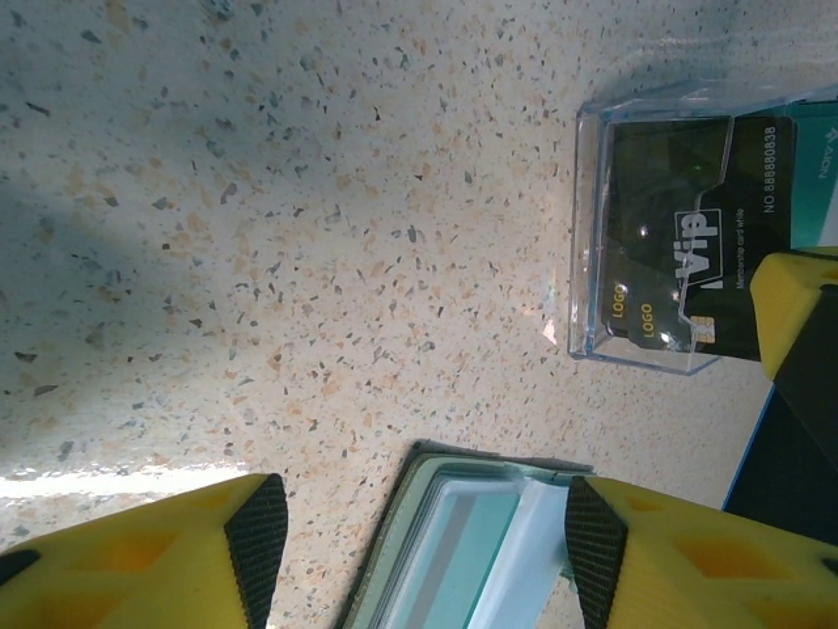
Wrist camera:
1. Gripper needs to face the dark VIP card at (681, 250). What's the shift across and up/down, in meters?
Needs 0.09m right and 0.01m up to point at the dark VIP card at (681, 250).
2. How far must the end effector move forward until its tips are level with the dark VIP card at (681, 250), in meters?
Close to 0.11m.
